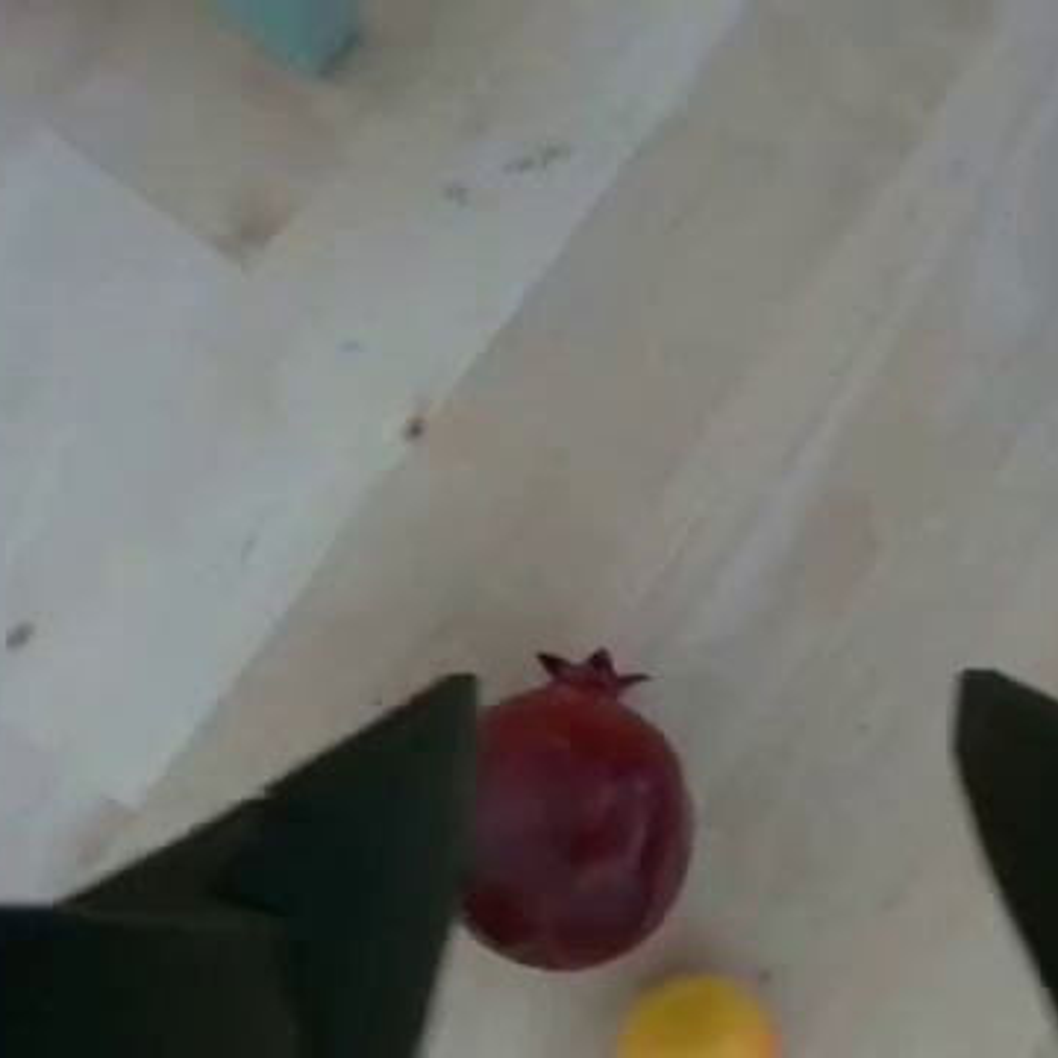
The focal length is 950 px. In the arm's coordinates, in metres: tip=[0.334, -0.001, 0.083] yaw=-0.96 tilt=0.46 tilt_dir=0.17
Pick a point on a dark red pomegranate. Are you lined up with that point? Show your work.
Dark red pomegranate: pixel (580, 797)
Going straight down, the gripper lands at: (595, 662)
Error right in the image ≈ -0.008 m
Error up in the image ≈ -0.020 m
Image right, in the arm's axes = (cos(yaw), sin(yaw)) = (cos(-0.96), sin(-0.96)) = (0.574, -0.819)
Image up, in the arm's axes = (-sin(yaw), cos(yaw)) = (0.819, 0.574)
Move = error right * image right + error up * image up = -0.008 * (0.574, -0.819) + (-0.020) * (0.819, 0.574) = (-0.021, -0.005) m
Target = tip + move = (0.334, -0.001) + (-0.021, -0.005) = (0.313, -0.006) m
Distance to move = sqrt((-0.021)^2 + (-0.005)^2) = 0.022 m
Lined up (within 0.02 m)? 0.022 >= 0.02, so no
